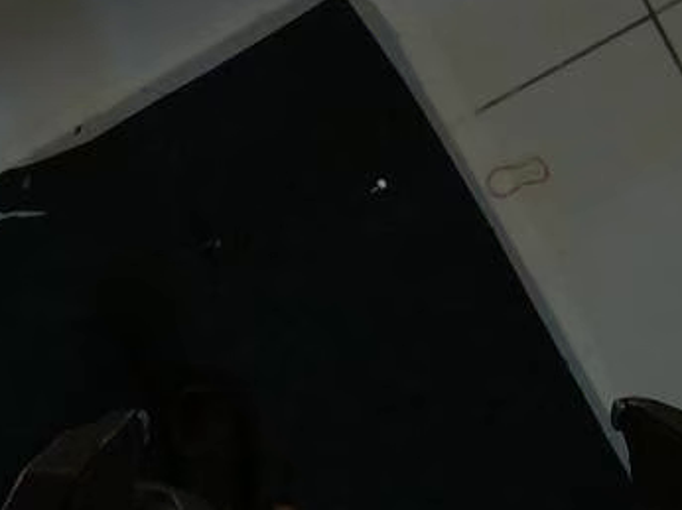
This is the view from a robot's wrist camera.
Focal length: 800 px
### The black mat at <338, 351> — depth? Use millimeters.
608 mm

### How far does the camera sit from the point at <194, 369>? Use millimeters.
608 mm

### What's the z-distance of the point at <217, 331> from the camera? Use millimeters.
610 mm

### Roughly how far is the point at <194, 369> from the point at <355, 217> in the actual scene? Use millimeters.
172 mm

### Checking: how far is the point at <146, 280> from the black mat at <338, 351>? Use millimeters.
159 mm

### Given 900 mm, is the point at <355, 217> nearer the camera than that? True or false?
true

### How far is the point at <146, 280> from where the picture was taken? Use millimeters.
615 mm

